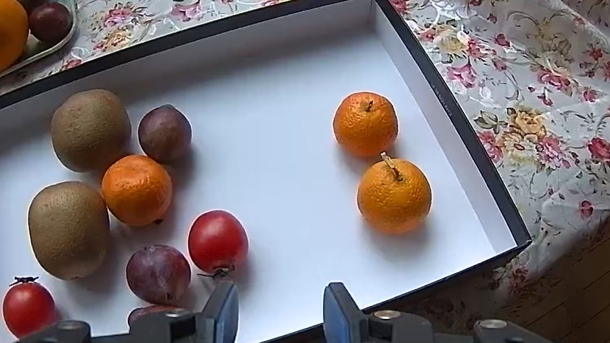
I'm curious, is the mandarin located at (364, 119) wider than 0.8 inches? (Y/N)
Y.

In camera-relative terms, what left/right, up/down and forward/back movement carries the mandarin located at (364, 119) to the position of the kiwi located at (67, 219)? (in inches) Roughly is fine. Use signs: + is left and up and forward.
(7, -2, -1)

